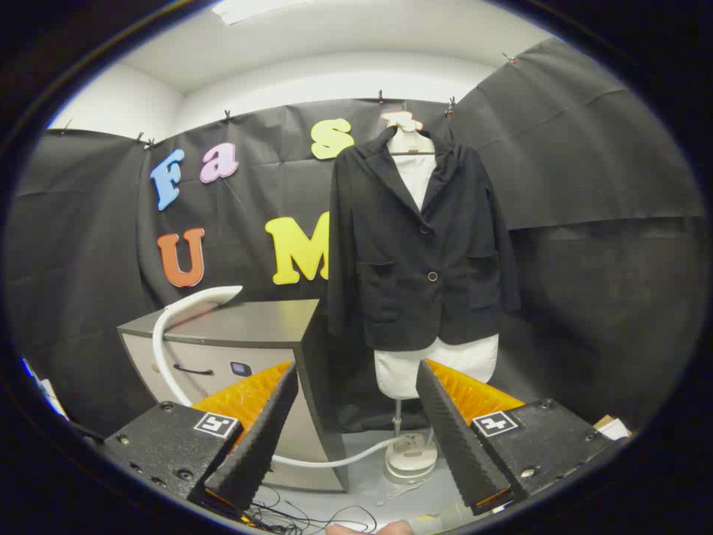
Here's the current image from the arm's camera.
(1) Quick sanity check: the spot at pixel (527, 209) more than 900 mm out from the camera? Reply YES or NO.
Solution: NO.
(2) Quick sanity check: the spot at pixel (483, 146) more than 430 mm out from the camera? Reply YES or NO.
Solution: YES.
(3) Quick sanity check: the spot at pixel (521, 297) more than 1400 mm out from the camera? Reply YES or NO.
Solution: NO.
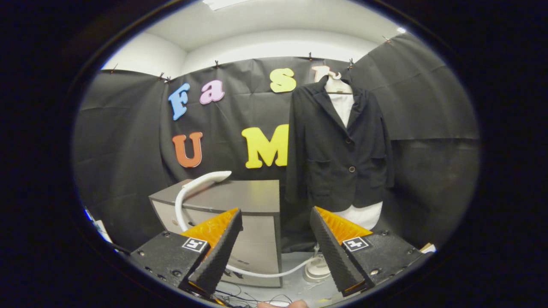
(4) Quick sanity check: the spot at pixel (239, 149) more than 2000 mm out from the camera? Reply YES or NO.
Solution: NO.
(5) Quick sanity check: the spot at pixel (379, 229) more than 350 mm out from the camera? Reply YES or NO.
Solution: YES.
(6) Quick sanity check: the spot at pixel (275, 235) more than 200 mm out from the camera? Reply YES or NO.
Solution: YES.
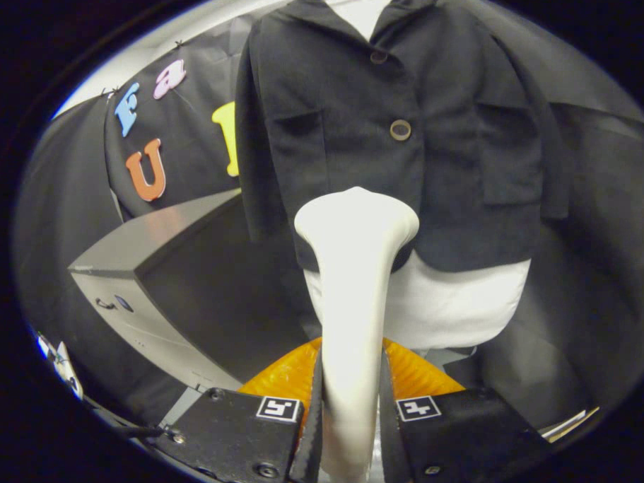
(7) Quick sanity check: the spot at pixel (438, 282) more than 100 mm out from the camera? Reply YES or NO.
Solution: YES.
(8) Quick sanity check: the spot at pixel (190, 347) more than 600 mm out from the camera? Reply YES or NO.
Solution: NO.
(9) Quick sanity check: the spot at pixel (220, 277) more than 540 mm out from the camera? Reply YES or NO.
Solution: NO.
